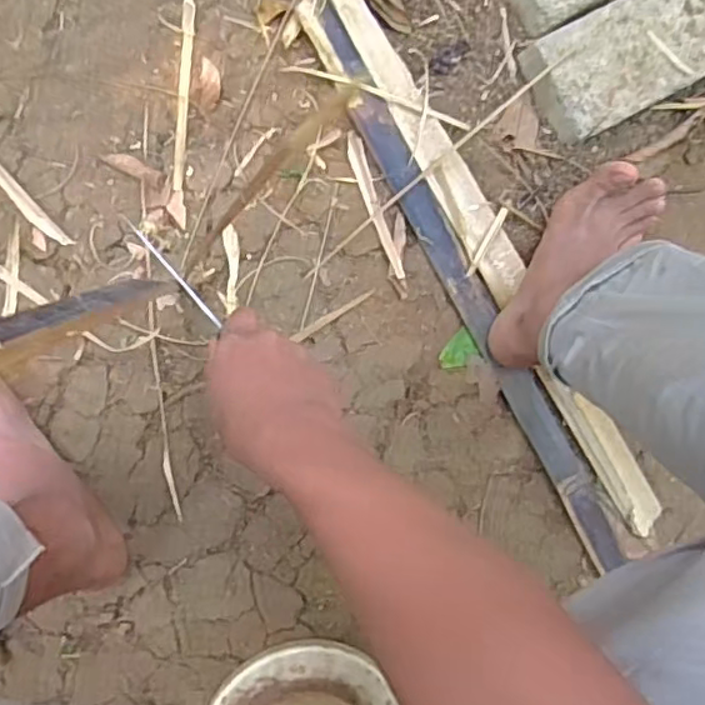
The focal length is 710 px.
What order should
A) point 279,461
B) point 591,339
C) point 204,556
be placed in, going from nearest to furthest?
point 279,461
point 591,339
point 204,556

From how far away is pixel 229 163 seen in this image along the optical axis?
0.68 metres

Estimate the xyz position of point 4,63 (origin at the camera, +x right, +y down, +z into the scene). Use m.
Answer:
(-0.331, -0.276, 0.669)

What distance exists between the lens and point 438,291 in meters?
0.70

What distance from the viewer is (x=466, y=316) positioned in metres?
0.70

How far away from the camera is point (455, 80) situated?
27.60 inches

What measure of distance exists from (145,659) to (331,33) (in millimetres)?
618

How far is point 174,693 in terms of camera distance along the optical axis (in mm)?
683

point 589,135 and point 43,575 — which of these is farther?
point 589,135

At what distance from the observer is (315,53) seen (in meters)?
0.69

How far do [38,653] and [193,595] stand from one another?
0.474 ft

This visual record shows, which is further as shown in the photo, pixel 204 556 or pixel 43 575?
pixel 204 556

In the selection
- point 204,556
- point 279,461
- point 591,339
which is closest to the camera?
point 279,461

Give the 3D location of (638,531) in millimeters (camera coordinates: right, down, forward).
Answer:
(292, 182, 729)

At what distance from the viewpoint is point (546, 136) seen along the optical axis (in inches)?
27.72

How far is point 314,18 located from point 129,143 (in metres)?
0.22

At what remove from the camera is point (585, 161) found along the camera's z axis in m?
0.71

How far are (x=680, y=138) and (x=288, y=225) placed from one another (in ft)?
1.41

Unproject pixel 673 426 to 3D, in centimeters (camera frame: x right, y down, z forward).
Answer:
(19.5, 4.5, 42.8)

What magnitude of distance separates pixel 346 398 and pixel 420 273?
0.14m

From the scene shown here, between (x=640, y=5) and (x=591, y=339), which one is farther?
(x=640, y=5)

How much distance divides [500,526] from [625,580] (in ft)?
1.11

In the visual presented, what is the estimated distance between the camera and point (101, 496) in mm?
666
